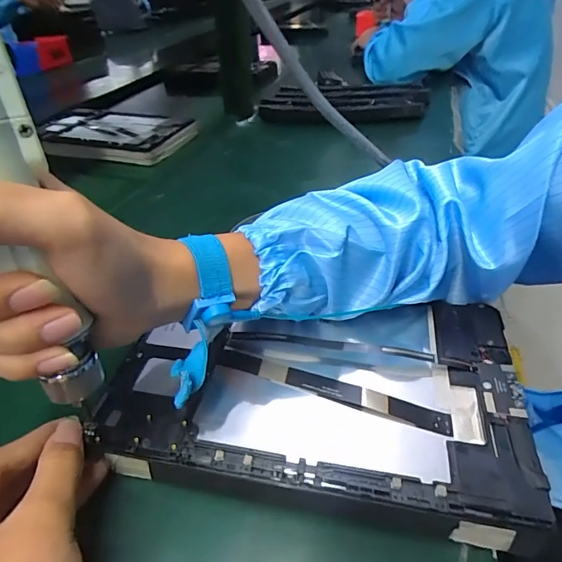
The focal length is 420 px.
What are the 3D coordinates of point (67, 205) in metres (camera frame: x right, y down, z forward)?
(-0.078, -0.028, 0.155)

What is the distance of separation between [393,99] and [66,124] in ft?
1.826

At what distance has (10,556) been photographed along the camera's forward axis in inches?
5.94

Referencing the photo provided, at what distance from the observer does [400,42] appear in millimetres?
877

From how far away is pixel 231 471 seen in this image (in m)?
0.214

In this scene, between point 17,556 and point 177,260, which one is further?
point 177,260

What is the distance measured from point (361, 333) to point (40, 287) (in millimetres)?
207

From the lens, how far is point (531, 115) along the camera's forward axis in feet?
3.378

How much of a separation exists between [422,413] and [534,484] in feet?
0.191

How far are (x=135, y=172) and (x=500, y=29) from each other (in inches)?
33.22

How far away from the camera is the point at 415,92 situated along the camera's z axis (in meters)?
0.776

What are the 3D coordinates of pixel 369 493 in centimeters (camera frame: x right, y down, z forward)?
(4.2, 10.1, 20.1)

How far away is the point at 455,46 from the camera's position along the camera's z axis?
893 mm

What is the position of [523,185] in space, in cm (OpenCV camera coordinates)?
(14.1, -5.5, 24.6)

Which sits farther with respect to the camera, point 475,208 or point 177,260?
point 475,208

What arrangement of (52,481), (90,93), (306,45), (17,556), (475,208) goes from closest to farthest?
1. (17,556)
2. (52,481)
3. (475,208)
4. (90,93)
5. (306,45)

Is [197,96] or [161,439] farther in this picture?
[197,96]

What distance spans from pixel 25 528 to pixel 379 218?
231 millimetres

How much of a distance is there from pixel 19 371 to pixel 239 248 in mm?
119

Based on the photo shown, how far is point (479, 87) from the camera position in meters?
1.006

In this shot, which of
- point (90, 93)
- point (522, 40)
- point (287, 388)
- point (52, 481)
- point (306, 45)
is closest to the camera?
point (52, 481)

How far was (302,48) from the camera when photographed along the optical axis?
146.9cm

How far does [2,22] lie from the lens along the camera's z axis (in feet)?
4.520
